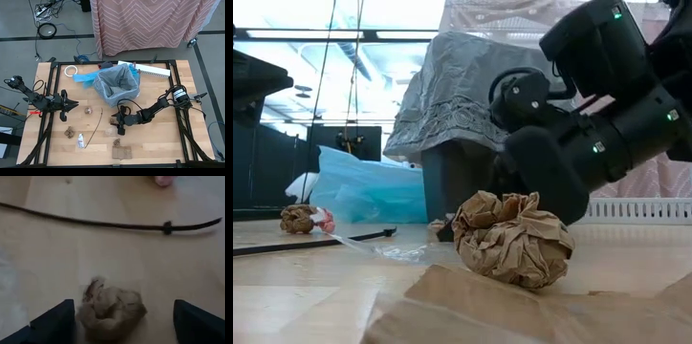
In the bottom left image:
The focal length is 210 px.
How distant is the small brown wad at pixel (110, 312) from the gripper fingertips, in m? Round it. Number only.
0.02
